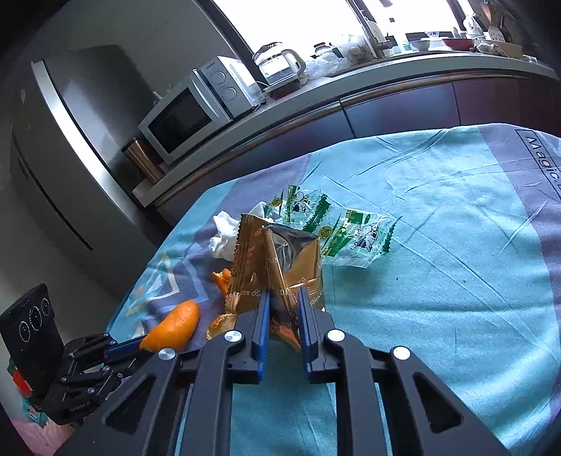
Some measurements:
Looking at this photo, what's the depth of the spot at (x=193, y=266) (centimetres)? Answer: 27.4 centimetres.
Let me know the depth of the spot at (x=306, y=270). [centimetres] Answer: 12.7 centimetres.
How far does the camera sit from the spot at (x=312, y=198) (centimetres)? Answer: 20.7 centimetres.
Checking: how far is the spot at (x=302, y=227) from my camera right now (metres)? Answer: 0.195 metres.
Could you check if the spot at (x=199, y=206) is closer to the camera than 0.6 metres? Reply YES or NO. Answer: YES.
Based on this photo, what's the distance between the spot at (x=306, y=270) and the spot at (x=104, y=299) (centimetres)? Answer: 163.7 centimetres.
